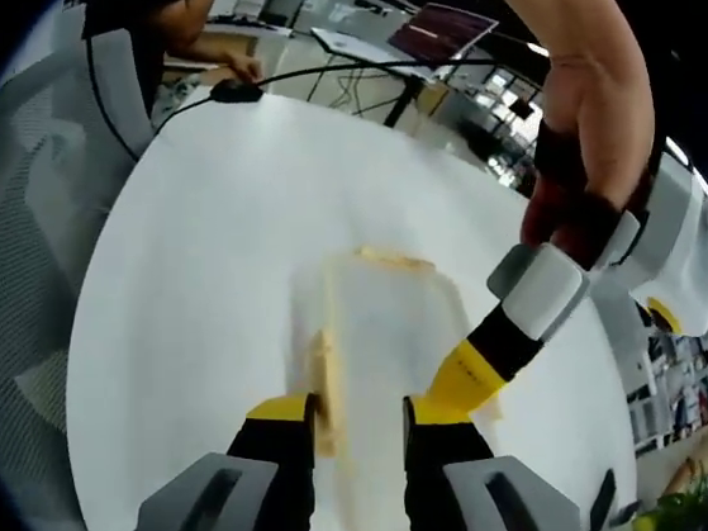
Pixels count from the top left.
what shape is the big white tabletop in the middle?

round

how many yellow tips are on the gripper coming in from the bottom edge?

there are two yellow tips on it.

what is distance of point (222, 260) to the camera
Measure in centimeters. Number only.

20.2

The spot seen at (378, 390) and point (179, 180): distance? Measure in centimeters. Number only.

28.0

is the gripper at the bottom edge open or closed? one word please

open

